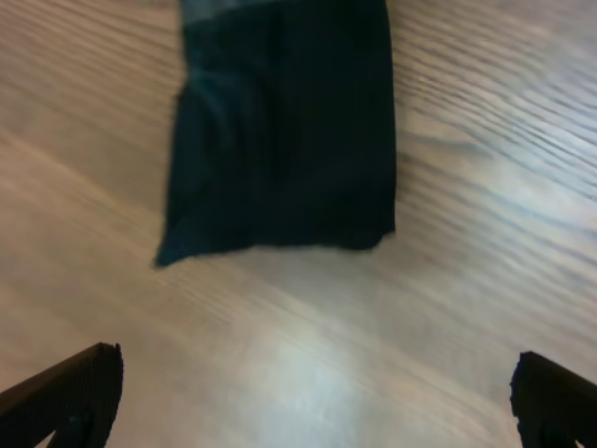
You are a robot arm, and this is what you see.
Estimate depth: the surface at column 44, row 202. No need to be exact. 283 millimetres
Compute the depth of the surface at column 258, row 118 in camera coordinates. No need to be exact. 205 millimetres
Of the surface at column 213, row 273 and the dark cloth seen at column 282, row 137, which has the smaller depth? the dark cloth seen at column 282, row 137
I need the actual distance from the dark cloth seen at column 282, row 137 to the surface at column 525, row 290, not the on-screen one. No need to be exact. 149 millimetres
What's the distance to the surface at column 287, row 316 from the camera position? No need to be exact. 249 millimetres
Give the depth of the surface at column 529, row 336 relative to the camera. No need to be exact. 210 millimetres
